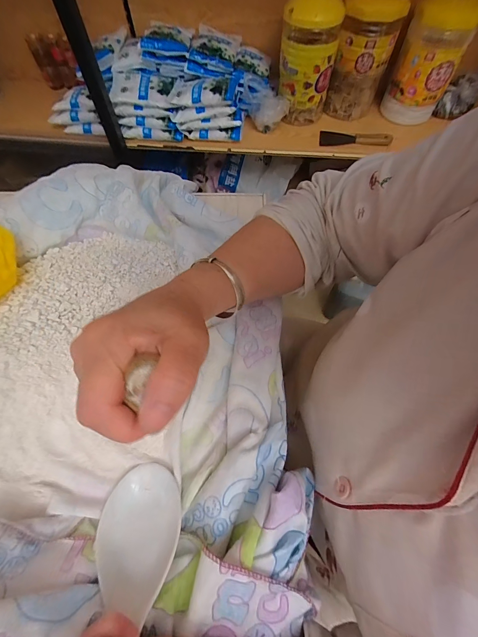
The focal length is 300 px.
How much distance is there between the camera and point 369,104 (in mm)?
790

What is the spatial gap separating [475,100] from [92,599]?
3.895 feet

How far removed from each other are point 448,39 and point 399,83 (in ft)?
0.378

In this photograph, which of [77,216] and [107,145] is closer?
[77,216]

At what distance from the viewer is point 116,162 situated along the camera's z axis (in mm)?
824

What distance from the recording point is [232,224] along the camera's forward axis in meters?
0.388

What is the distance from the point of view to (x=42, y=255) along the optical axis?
38.3cm

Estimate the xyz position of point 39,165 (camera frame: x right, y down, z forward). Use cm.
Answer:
(-59.5, -46.0, 88.2)

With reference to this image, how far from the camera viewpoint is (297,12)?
1.982 ft

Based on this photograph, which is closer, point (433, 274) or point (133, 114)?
point (433, 274)

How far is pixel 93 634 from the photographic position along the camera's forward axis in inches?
7.41

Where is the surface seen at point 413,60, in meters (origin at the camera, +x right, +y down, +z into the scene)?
(0.410, -0.609, 0.682)

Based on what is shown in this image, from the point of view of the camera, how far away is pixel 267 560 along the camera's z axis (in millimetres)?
228

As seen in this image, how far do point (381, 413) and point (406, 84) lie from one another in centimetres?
89.4

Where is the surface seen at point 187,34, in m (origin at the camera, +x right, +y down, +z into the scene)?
(-0.130, -0.719, 0.731)

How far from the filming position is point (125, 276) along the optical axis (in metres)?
0.356

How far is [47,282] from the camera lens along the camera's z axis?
0.342 metres

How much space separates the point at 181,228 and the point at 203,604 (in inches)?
13.72

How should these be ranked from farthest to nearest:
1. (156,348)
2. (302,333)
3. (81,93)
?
(81,93), (302,333), (156,348)

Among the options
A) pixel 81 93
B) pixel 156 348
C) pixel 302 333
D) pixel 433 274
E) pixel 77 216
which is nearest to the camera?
pixel 156 348

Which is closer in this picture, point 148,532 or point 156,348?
point 156,348

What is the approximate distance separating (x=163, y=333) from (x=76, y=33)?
741 millimetres

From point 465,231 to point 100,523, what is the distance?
1.128 ft
